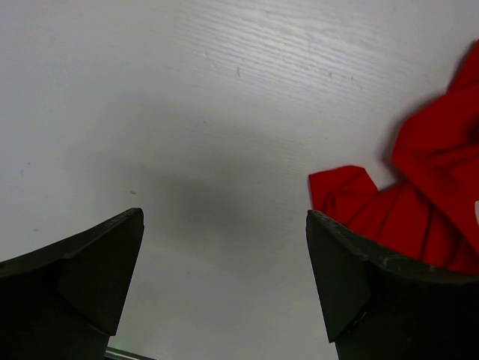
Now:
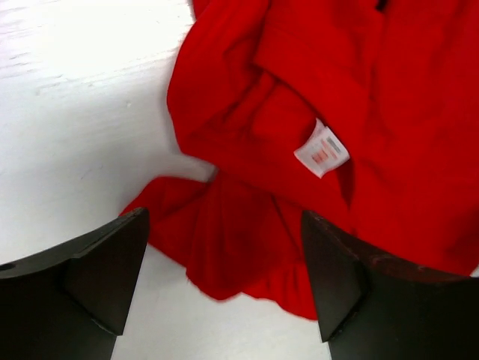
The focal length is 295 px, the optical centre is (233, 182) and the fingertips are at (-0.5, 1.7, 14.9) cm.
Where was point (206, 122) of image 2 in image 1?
[413, 151]
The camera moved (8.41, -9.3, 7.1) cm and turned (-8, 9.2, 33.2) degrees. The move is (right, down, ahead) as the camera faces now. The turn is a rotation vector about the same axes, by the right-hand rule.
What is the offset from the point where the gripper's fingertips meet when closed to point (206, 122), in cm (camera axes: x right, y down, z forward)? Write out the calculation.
In image 1: (413, 151)
Lens distortion: small
Corrected for the turn = (413, 151) rotated by (8, -9.2, -33.2) degrees = (307, 35)
Parallax in x = 307 - 206 = 101 px
Pixels from centre = 307 - 233 = 74 px
Depth = (focal length * move right - pixels from centre * move ahead) / parallax = (295 * 8.41 - 74 * 7.1) / 101 = (2480.95 - 525.4) / 101 = 1955.55 / 101 = 19.4 cm
Right of the camera = (x - centre x) * depth / focal length = (206 - 233) * 19.4 / 295 = -1.8 cm
Down from the camera = (y - centre y) * depth / focal length = (122 - 182) * 19.4 / 295 = -3.9 cm
Offset = (right, down, depth) - fingertips = (-1.8, -3.9, 19.4) - (-0.5, 1.7, 14.9) = (-1.3, -5.6, 4.5) cm
Between the fingers? no
